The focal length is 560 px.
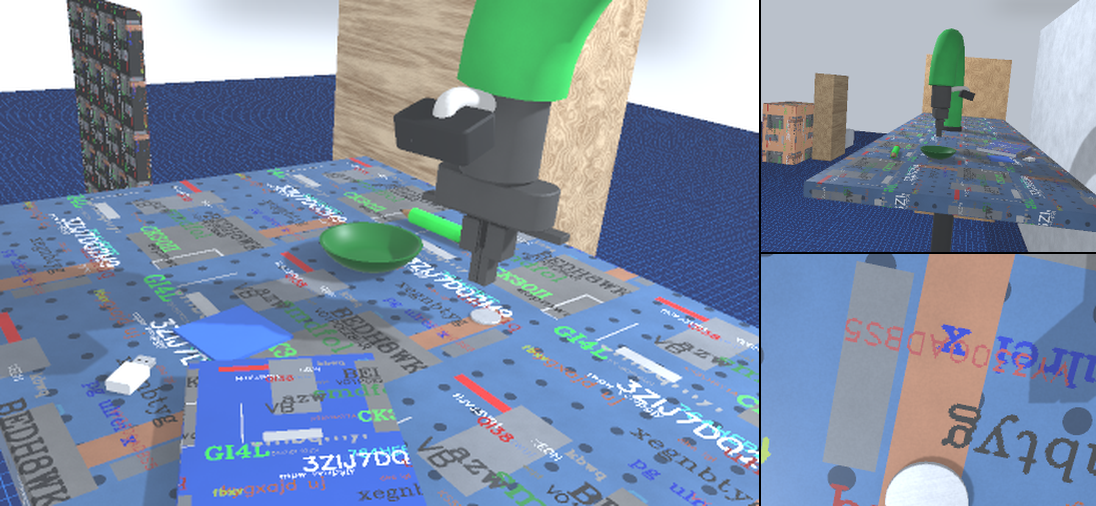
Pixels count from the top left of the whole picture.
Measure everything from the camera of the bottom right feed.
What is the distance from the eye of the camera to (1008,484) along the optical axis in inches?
6.37

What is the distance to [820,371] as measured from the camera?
0.154m

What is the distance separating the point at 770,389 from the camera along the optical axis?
0.155 metres

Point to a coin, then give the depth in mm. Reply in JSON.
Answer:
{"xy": [925, 491], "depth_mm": 160}

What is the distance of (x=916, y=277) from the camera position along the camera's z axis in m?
0.147

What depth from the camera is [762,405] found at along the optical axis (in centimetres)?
15.6

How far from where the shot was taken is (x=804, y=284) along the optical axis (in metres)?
0.147

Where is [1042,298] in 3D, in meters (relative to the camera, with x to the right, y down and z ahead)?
(0.030, -0.021, 0.148)

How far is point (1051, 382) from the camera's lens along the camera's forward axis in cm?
15.4

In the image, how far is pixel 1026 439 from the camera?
0.158 metres
